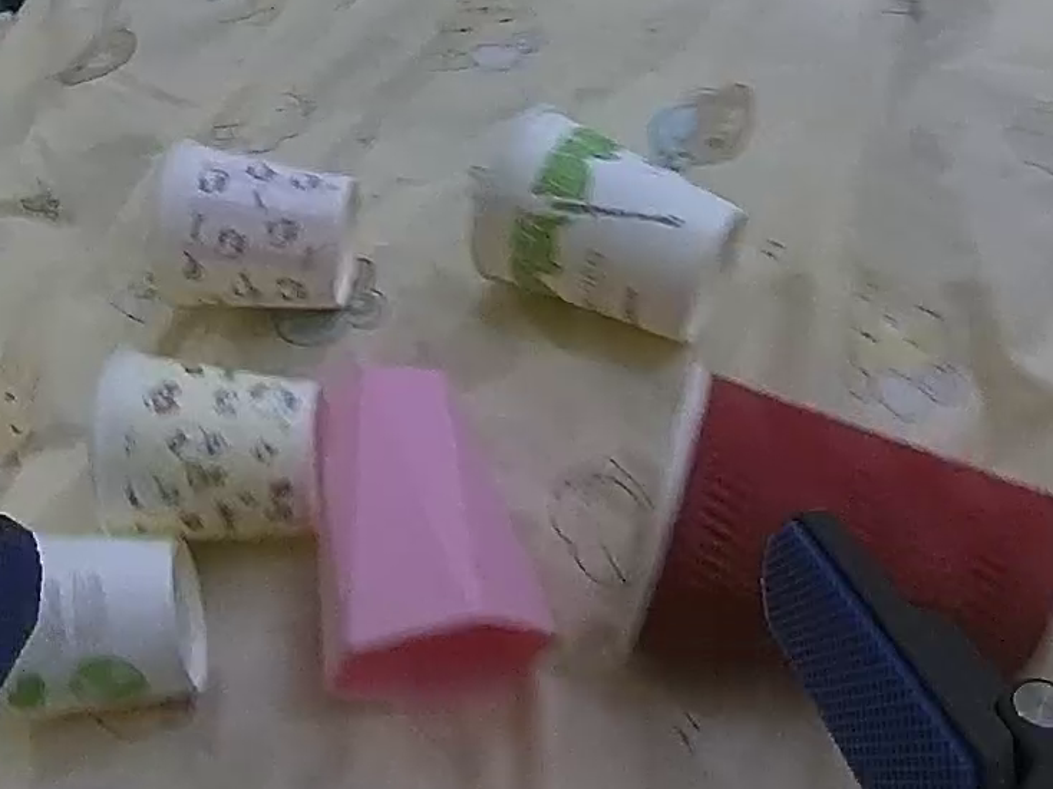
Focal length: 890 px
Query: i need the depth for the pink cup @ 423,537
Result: 23.5 centimetres
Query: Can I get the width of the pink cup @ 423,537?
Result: 5.4 centimetres
